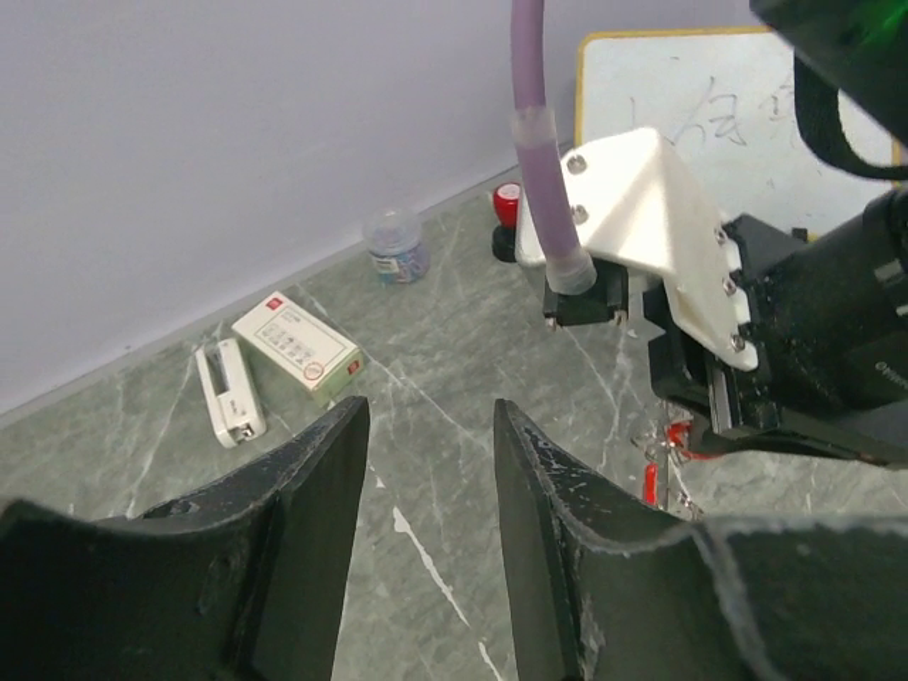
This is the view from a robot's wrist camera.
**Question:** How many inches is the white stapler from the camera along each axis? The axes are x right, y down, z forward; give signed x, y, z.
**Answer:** [-6.9, 2.5, 17.8]

